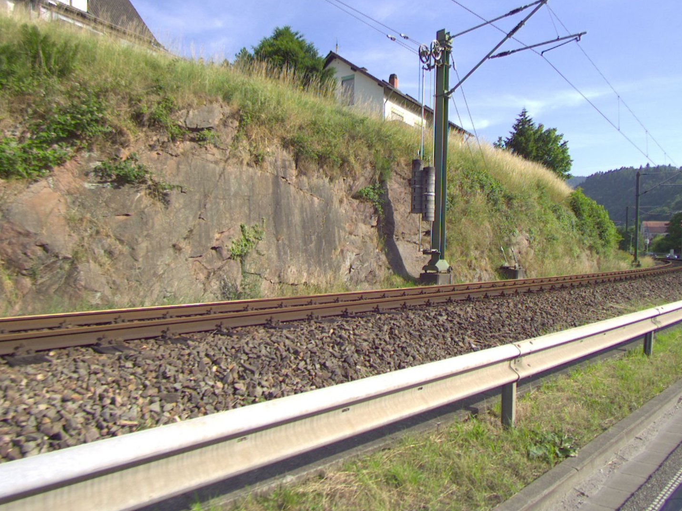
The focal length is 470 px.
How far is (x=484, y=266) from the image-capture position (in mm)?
17398

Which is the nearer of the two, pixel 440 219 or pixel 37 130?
pixel 37 130

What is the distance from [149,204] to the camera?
880cm

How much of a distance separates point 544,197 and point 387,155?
13638 millimetres

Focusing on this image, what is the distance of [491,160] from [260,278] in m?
14.0

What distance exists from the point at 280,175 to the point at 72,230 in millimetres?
5094

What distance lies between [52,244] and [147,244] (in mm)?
1578

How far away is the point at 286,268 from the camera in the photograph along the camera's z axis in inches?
442

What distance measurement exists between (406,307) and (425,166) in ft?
25.8

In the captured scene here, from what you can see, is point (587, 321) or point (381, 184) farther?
point (381, 184)

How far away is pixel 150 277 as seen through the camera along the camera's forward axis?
8.59 meters

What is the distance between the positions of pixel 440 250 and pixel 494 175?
7.90 metres

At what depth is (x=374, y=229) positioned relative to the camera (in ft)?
46.4

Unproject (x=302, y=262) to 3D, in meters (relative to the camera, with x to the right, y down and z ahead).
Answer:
(-0.95, 0.16, 11.51)

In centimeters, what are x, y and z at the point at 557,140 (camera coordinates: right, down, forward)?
(2261, -1155, 5036)

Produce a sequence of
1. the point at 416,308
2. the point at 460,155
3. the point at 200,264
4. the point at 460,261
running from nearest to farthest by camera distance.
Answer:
the point at 416,308, the point at 200,264, the point at 460,261, the point at 460,155

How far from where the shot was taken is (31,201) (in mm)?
7504

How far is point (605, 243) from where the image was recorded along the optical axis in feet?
98.7

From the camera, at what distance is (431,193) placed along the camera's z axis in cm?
1405

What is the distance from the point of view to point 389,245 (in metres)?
15.2

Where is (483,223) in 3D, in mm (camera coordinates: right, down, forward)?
(5418, -1170, 18243)

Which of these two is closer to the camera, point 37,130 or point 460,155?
point 37,130

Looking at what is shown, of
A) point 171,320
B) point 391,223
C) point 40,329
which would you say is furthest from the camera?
point 391,223
